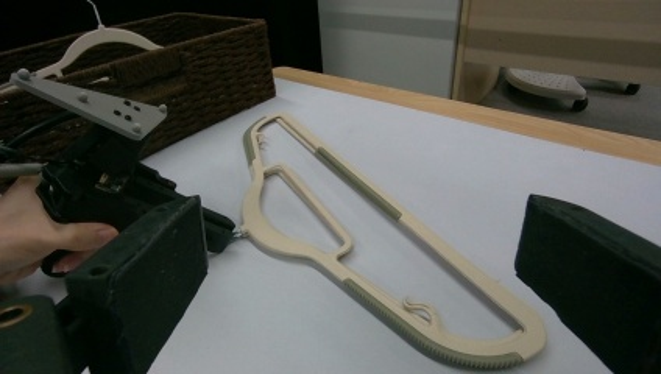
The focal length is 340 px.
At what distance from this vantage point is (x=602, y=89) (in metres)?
1.739

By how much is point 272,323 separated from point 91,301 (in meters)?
0.200

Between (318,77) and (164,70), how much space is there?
1.041 ft

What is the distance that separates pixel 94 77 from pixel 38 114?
0.218 ft

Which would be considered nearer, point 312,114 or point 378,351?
point 378,351

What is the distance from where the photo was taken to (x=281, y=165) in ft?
1.290

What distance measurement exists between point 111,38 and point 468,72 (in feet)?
4.674

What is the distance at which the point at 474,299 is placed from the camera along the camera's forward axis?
0.237 meters

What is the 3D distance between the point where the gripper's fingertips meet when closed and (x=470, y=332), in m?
0.162

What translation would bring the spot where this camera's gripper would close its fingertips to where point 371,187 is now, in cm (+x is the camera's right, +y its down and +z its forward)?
(3.3, -0.5, 23.1)

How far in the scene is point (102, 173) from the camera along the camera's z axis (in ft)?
0.819

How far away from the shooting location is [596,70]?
1.158 m

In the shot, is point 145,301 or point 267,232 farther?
point 267,232

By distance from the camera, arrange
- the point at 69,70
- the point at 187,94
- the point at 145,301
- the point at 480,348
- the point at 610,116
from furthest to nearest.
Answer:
the point at 610,116, the point at 69,70, the point at 187,94, the point at 480,348, the point at 145,301

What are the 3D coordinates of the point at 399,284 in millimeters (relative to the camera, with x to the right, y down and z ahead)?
(53, 74, 255)

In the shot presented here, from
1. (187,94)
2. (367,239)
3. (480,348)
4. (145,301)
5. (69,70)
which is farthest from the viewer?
(69,70)

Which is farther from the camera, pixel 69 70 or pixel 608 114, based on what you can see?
pixel 608 114

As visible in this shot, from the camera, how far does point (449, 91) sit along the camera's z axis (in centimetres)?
150.8

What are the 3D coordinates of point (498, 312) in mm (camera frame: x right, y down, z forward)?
(114, 86, 229)

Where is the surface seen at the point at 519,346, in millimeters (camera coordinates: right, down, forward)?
(116, 98, 206)

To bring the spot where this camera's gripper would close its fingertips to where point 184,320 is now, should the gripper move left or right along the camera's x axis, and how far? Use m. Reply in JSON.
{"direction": "left", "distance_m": 0.116}

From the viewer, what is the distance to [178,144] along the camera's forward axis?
46.8 cm

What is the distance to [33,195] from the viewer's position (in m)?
0.238

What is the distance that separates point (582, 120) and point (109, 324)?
1.926m

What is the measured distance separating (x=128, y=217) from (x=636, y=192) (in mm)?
431

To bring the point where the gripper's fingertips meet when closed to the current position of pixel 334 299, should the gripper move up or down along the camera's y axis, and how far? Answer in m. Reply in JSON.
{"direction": "down", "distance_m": 0.077}

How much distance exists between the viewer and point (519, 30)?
4.075ft
